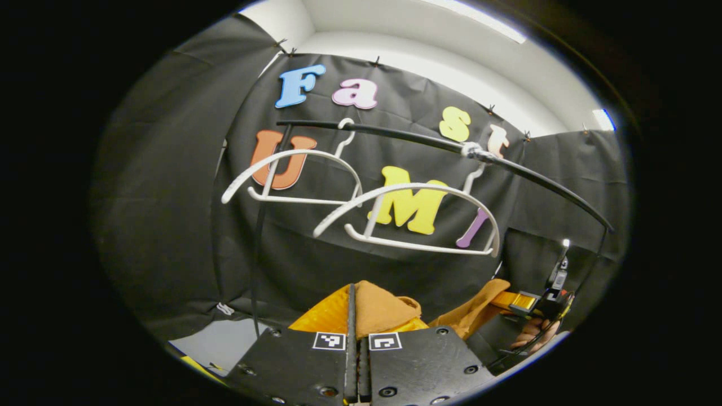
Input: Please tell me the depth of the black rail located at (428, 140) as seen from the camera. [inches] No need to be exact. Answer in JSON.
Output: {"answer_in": 9}
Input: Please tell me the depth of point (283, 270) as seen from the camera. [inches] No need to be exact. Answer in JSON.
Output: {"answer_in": 30}
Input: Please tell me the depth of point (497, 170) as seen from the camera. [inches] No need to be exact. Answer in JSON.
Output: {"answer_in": 28}
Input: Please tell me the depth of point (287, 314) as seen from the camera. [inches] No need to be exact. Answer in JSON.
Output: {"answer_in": 32}
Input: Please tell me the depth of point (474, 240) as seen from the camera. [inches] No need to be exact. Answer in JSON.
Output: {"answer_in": 31}
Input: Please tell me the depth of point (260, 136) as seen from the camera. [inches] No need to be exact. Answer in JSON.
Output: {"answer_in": 26}
